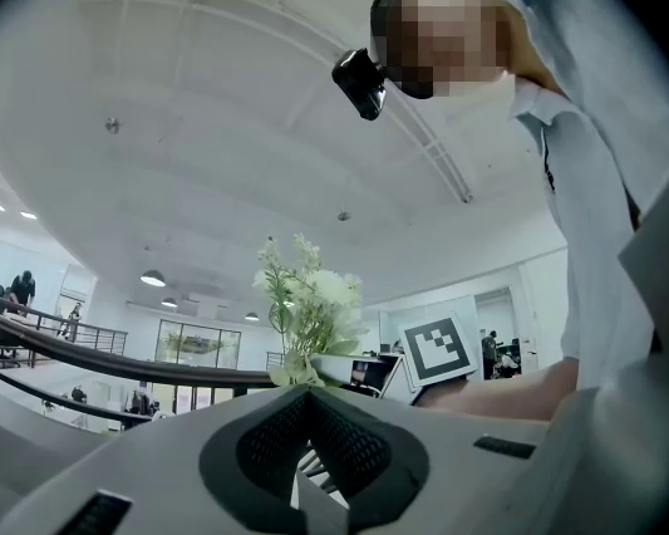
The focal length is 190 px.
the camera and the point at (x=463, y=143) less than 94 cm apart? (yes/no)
No.
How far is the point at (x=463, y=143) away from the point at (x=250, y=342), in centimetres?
785.1 cm.
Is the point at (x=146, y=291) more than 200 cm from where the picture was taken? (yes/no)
Yes.
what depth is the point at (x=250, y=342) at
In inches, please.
249.3 in.
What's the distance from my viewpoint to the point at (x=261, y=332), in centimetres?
671.3 cm.
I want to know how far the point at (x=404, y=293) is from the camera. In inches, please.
140.7 in.
